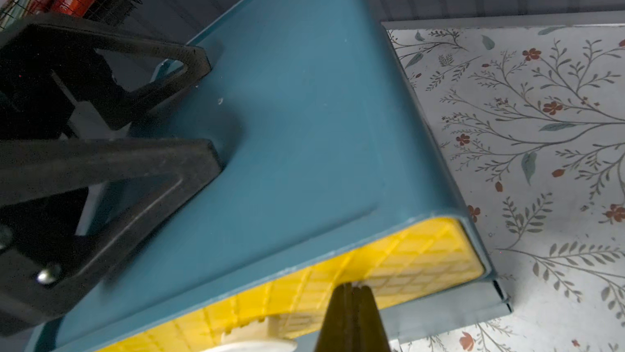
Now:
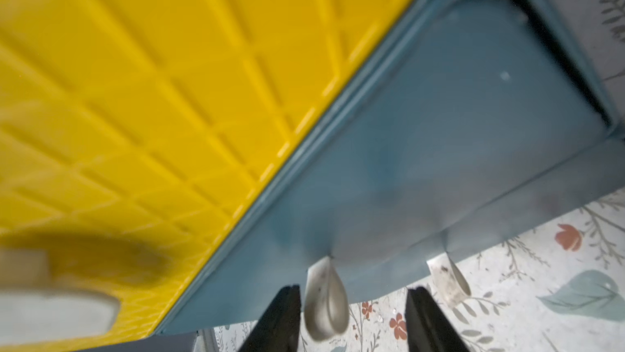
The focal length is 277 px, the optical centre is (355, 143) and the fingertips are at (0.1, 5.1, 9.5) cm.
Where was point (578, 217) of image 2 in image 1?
[473, 330]
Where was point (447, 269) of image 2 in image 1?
out of view
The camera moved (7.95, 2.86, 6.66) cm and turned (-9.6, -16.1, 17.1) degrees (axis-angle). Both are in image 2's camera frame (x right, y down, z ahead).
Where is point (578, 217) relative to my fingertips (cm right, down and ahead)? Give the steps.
In image 1: (473, 330)
Lens distortion: small, but non-square pixels can throw off triangulation
Estimated depth ≈ 13.5 cm
Right of the camera ≈ 10.9 cm
Down from the camera ≈ 3.4 cm
From the fingertips = (right, down, depth) - fingertips = (10.9, 3.4, 13.5) - (0.1, 5.1, 9.5) = (10.8, -1.7, 4.0) cm
Would closing now pinch that exact spot? no
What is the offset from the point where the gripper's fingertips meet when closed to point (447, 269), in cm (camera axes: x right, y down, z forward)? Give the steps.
In image 1: out of view, so can't triangulate
Estimated depth ≈ 13.6 cm
Right of the camera ≈ 4.5 cm
Down from the camera ≈ 5.8 cm
From the fingertips = (right, down, depth) - fingertips = (4.5, 5.8, 13.6) - (0.1, 5.1, 9.5) = (4.4, 0.7, 4.1) cm
Would closing now pinch that exact spot? no
